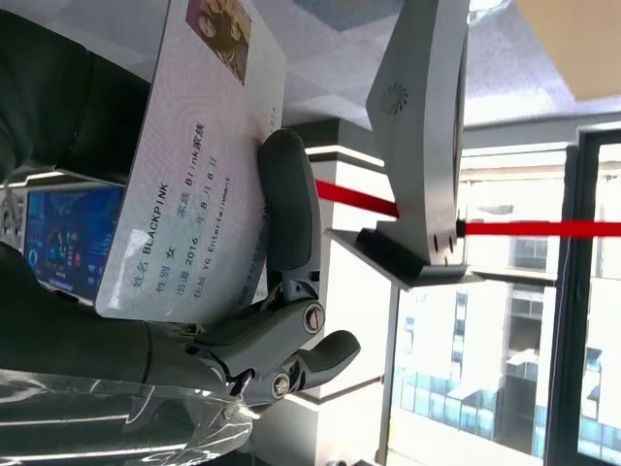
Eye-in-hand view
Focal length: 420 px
Work out how far the point at [487, 389] is from the point at [508, 59]. Give it in meters. Digits only.
2.63
quick check: the point at [508, 59] or the point at [452, 448] closer to cam?
point at [508, 59]
Would you say the point at [544, 195] or the point at [450, 33] is farther from the camera?
point at [544, 195]
